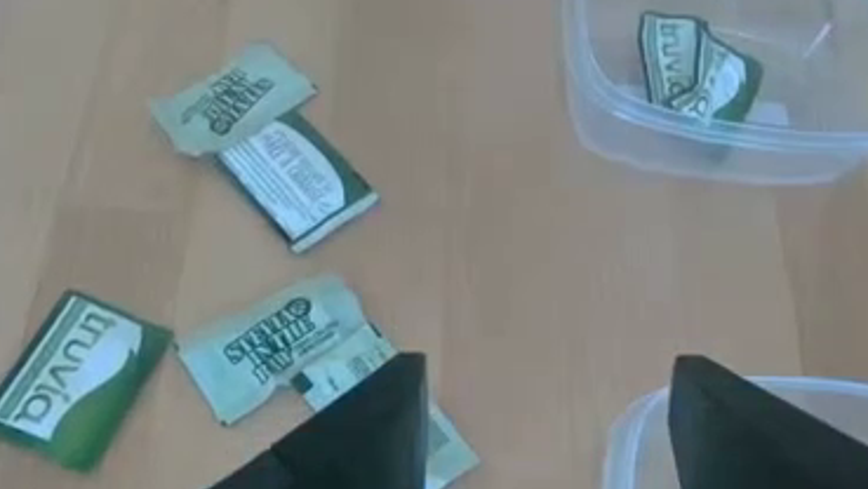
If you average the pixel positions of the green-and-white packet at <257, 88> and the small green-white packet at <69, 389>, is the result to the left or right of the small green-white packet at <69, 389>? Right.
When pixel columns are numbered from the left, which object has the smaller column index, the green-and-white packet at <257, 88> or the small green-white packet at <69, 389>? The small green-white packet.
